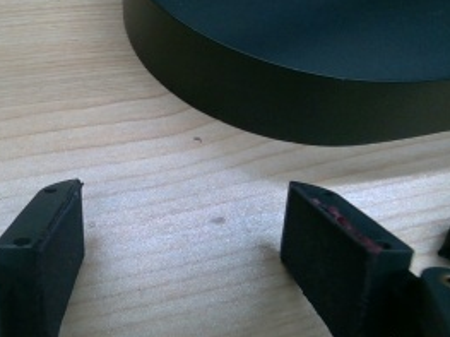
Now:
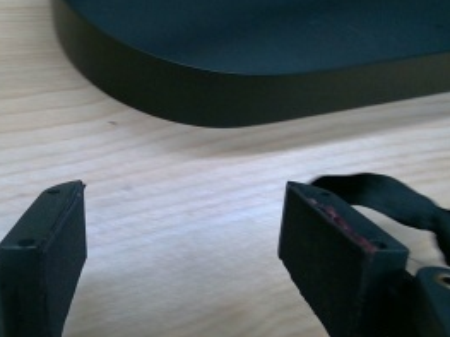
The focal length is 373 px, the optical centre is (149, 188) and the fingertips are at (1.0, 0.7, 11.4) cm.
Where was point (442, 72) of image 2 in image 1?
out of view
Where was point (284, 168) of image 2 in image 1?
[415, 199]
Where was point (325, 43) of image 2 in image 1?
out of view
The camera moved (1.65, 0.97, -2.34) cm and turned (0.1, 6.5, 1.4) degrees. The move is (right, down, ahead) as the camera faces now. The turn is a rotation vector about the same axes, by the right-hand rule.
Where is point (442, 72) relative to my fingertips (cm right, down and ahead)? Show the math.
Match in image 1: out of view, so can't triangulate
Depth by eye ≈ 16.2 cm
Right of the camera ≈ 12.9 cm
Down from the camera ≈ -5.1 cm
From the fingertips = (right, down, depth) - fingertips = (12.9, -5.1, 16.2) - (1.0, 0.7, 11.4) = (11.9, -5.8, 4.8) cm
Between the fingers? no
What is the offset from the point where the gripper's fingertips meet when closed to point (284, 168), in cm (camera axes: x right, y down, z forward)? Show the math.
Match in image 1: (415, 199)
Lens distortion: small
Without the rotation = (415, 199) rotated by (-0.1, -6.5, -1.4) degrees = (356, 193)
Disparity in x = 356 - 284 = 72 px
Pixels from centre = 356 - 149 = 207 px
Depth = (focal length × move right - pixels from centre × move ahead) / disparity = (373 × 1.65 - 207 × (-2.34)) / 72 = (615.45 - (-484.38)) / 72 = 1099.83 / 72 = 15.3 cm
Right of the camera = (x - centre x) × depth / focal length = (284 - 149) × 15.3 / 373 = 5.5 cm
Down from the camera = (y - centre y) × depth / focal length = (168 - 188) × 15.3 / 373 = -0.8 cm
From the fingertips = (right, down, depth) - fingertips = (5.5, -0.8, 15.3) - (1.0, 0.7, 11.4) = (4.5, -1.5, 3.9) cm
Between the fingers? no
